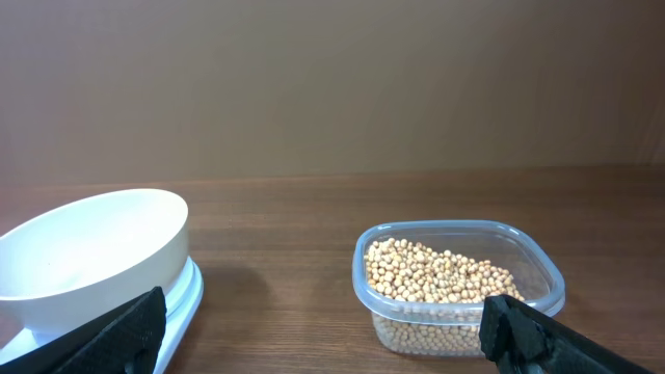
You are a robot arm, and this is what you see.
Left or right of the claw is the white bowl at pixel (90, 254)? Format: JSON -> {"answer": "left"}
The white bowl at pixel (90, 254) — depth, in mm? Format: JSON -> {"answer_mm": 363}
